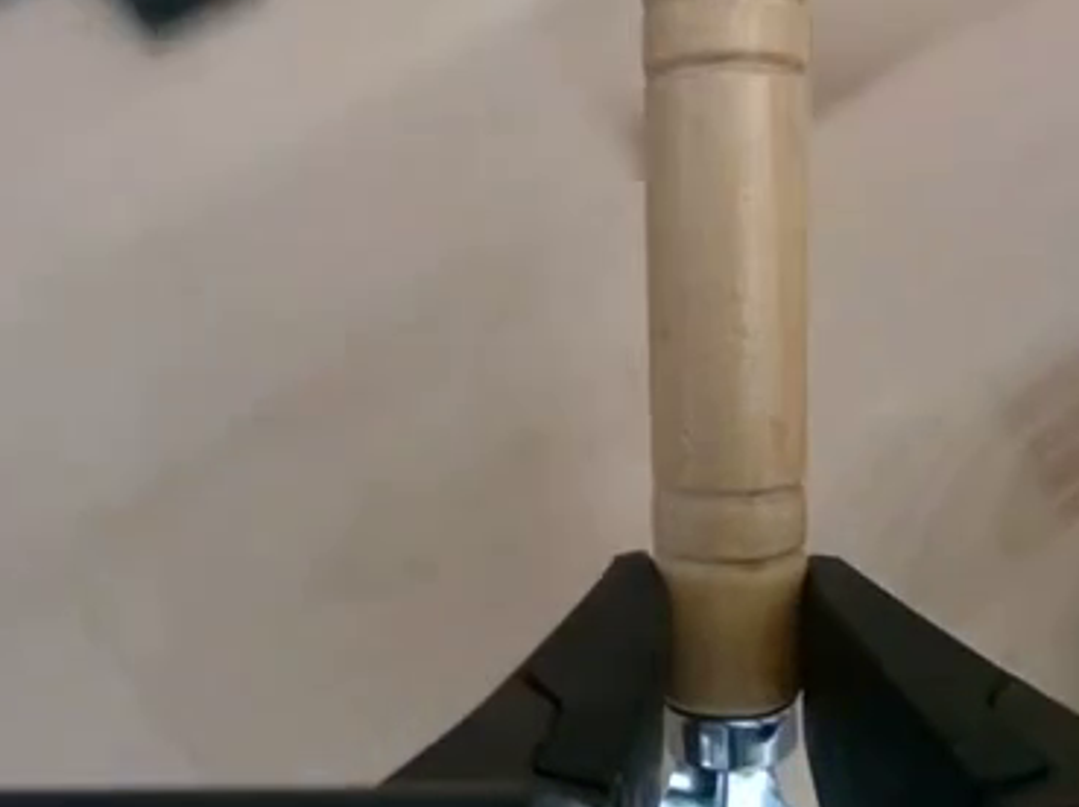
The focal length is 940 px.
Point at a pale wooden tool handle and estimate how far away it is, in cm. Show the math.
Pixel: (700, 276)
Edge pixels: (650, 308), (802, 308)
Span in the image = 802 - 650 = 152 px
Real span ~ 1.5 cm
Distance from the camera = focal length * real span / span in the image = 940 * 1.5 / 152 = 9.3 cm
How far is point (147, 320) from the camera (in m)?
0.161
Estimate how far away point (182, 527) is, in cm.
15.8
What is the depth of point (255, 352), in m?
0.164
